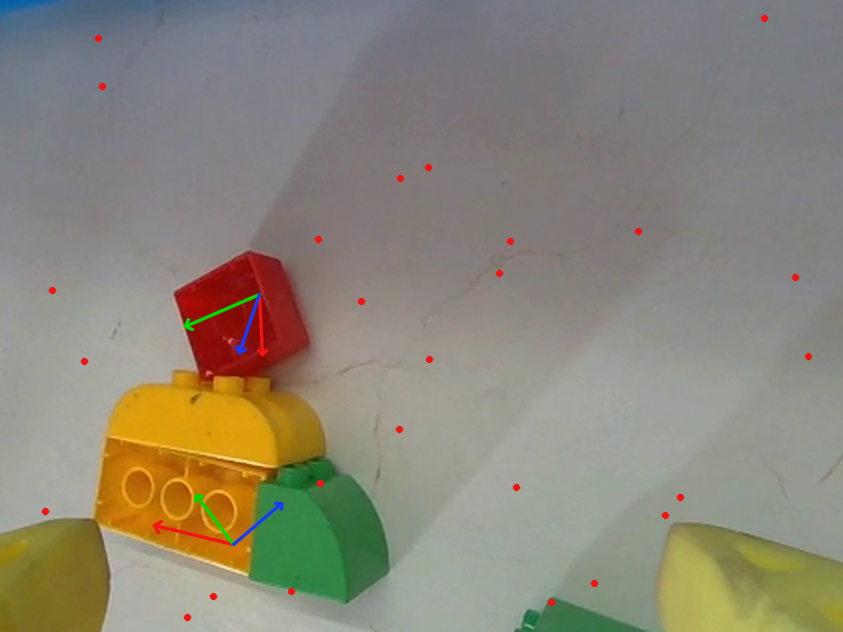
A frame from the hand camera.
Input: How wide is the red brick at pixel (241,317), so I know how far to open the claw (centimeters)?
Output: About 3.7 cm.
